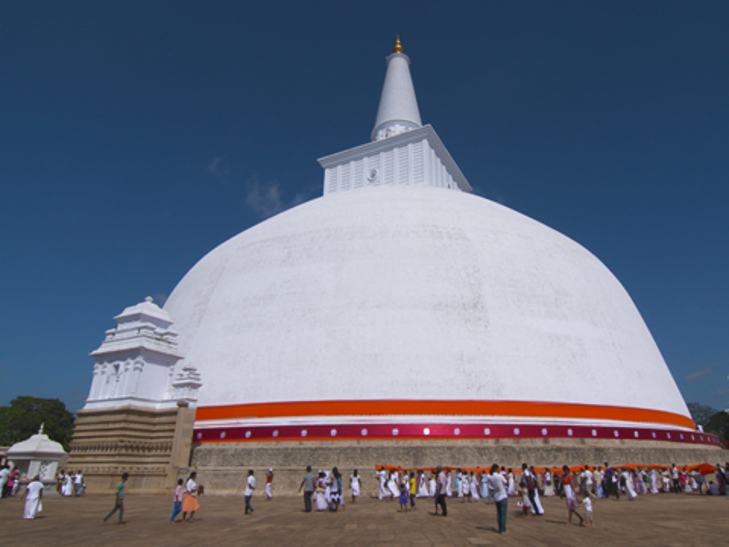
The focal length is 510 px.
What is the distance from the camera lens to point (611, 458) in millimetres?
12633

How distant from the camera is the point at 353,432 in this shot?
12.2 meters

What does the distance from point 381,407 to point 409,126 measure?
16.4m

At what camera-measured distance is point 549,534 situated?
6994mm

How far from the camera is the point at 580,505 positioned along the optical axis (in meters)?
9.17

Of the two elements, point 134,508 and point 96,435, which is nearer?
point 134,508

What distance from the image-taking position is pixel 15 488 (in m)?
14.0

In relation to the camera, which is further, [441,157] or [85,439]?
[441,157]

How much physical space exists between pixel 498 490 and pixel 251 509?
4959 mm

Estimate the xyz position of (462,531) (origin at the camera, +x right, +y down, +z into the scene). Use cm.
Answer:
(141, 367, 718)

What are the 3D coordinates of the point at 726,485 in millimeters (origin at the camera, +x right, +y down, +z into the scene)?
(10375, 6054, 13848)

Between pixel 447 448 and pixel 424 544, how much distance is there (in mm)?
6065

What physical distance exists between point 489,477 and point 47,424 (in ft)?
152

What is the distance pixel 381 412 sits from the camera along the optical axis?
40.5ft

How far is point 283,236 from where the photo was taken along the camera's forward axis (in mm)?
16957

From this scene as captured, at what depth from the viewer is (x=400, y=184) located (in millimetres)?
22173

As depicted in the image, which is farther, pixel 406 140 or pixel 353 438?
pixel 406 140

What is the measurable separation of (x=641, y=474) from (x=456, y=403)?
219 inches

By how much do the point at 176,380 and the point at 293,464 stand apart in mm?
4012

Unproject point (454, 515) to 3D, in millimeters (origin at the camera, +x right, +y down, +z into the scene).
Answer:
(1644, 4354, 9071)

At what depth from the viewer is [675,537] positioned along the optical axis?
6302 millimetres

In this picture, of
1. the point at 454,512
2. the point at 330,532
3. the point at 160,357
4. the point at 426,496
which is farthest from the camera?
the point at 160,357

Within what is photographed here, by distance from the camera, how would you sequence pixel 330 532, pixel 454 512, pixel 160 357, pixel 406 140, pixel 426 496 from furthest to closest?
pixel 406 140
pixel 160 357
pixel 426 496
pixel 454 512
pixel 330 532
